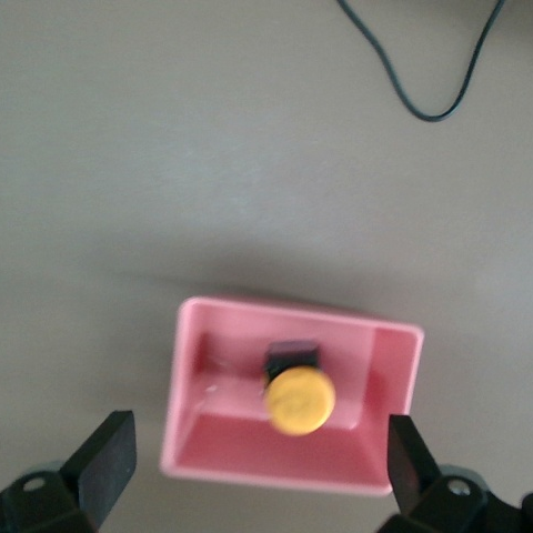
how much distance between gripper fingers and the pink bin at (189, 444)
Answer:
That's about 144 mm.
